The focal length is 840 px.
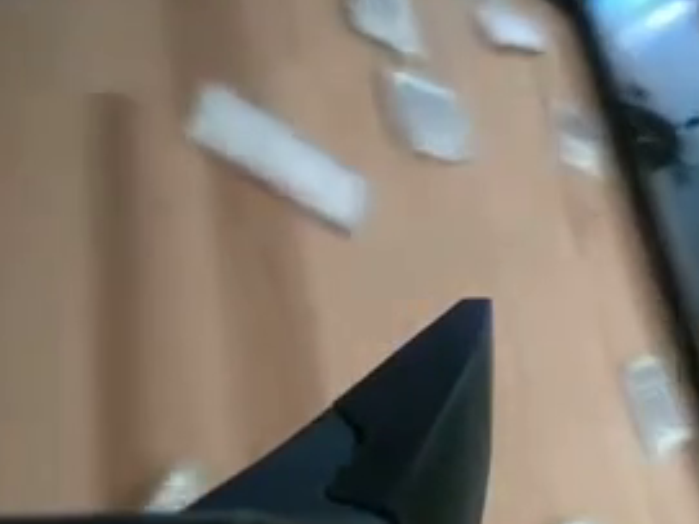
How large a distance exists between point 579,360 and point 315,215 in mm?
189

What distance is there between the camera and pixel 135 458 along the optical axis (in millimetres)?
266

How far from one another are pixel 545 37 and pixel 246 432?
0.420 meters

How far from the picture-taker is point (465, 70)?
0.496 metres

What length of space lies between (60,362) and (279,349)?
3.10 inches

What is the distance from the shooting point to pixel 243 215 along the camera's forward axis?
13.02 inches

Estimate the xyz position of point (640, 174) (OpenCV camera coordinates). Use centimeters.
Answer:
(21.7, -6.5, 59.7)

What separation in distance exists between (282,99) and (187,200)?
80 mm

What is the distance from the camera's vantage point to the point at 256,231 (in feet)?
1.087

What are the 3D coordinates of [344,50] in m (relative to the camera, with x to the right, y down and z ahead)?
(-0.002, -0.105, 0.417)

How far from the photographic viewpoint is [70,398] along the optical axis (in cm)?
26.0

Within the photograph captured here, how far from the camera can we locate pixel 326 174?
37.1cm

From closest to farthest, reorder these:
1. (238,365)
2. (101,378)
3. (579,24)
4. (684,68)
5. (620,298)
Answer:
(101,378), (238,365), (620,298), (579,24), (684,68)

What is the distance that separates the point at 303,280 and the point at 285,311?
0.058 ft

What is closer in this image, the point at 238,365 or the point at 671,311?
the point at 238,365

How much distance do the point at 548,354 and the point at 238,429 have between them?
20.1 cm

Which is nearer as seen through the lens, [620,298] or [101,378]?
[101,378]

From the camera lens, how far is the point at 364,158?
395 millimetres

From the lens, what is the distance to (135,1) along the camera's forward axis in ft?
1.099

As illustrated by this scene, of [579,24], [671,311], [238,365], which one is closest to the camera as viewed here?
[238,365]

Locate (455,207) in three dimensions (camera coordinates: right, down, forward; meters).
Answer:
(0.055, -0.028, 0.430)

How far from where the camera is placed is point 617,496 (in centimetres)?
43.2
